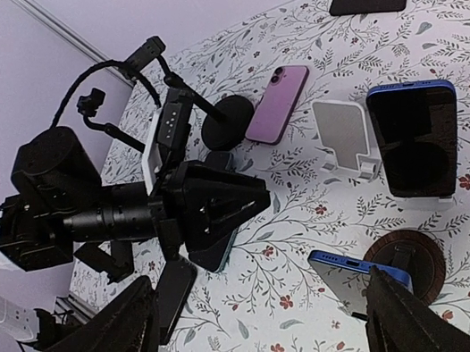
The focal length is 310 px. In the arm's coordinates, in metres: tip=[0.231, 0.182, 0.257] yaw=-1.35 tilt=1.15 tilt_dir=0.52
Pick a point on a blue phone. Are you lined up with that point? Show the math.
Blue phone: pixel (412, 114)
Going straight down, the gripper lands at: (396, 299)
Offset right in the image ≈ 0.065 m
Offset up in the image ≈ 0.123 m
Image right, in the arm's axes = (cos(yaw), sin(yaw)) = (cos(-1.35), sin(-1.35)) = (0.219, -0.976)
Image up, in the arm's axes = (-sin(yaw), cos(yaw)) = (0.976, 0.219)
Move = offset right * image right + offset up * image up = 0.065 * (0.219, -0.976) + 0.123 * (0.976, 0.219) = (0.134, -0.037) m
Goal = tip + move = (0.231, 0.182) + (0.134, -0.037) = (0.365, 0.145) m
Distance to move = sqrt(0.134^2 + (-0.037)^2) = 0.139 m
Lined up (within 0.02 m)? 0.139 >= 0.02, so no
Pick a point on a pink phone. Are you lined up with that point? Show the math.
Pink phone: pixel (272, 113)
Going straight down, the gripper lands at: (396, 299)
Offset right in the image ≈ -0.129 m
Offset up in the image ≈ 0.301 m
Image right, in the arm's axes = (cos(yaw), sin(yaw)) = (cos(-1.35), sin(-1.35)) = (0.219, -0.976)
Image up, in the arm's axes = (-sin(yaw), cos(yaw)) = (0.976, 0.219)
Move = offset right * image right + offset up * image up = -0.129 * (0.219, -0.976) + 0.301 * (0.976, 0.219) = (0.266, 0.192) m
Goal = tip + move = (0.231, 0.182) + (0.266, 0.192) = (0.497, 0.374) m
Distance to move = sqrt(0.266^2 + 0.192^2) = 0.328 m
Lined up (within 0.02 m)? 0.328 >= 0.02, so no
